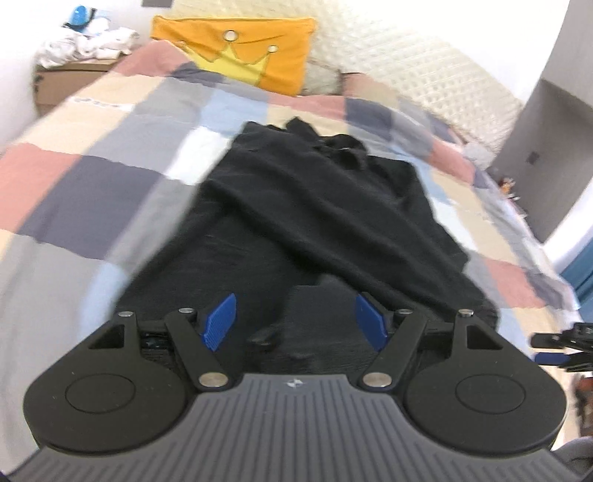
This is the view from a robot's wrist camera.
nearer of the spot at x=324, y=345 and the black denim jacket located at x=315, y=208 = spot at x=324, y=345
the spot at x=488, y=142/the spot at x=198, y=196 farther from lens = spot at x=488, y=142
camera-to-checked patchwork bed cover located at x=93, y=193 distance (centimetres) = 29.6
sensor-to-spot at x=373, y=104 distance (centimetres) = 84.7
the spot at x=96, y=173 distance from lens (centimetres) = 32.5
